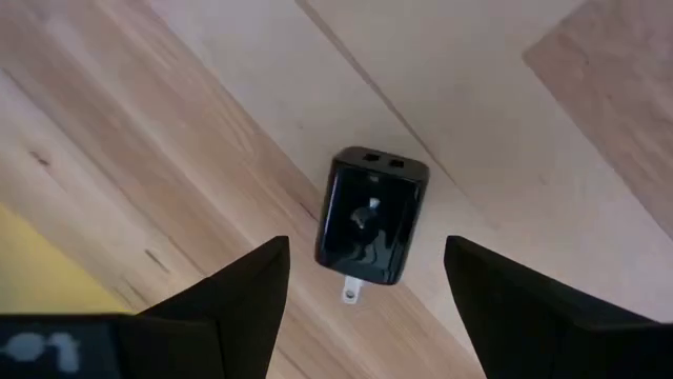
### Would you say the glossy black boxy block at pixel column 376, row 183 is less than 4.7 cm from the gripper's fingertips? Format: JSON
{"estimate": true}

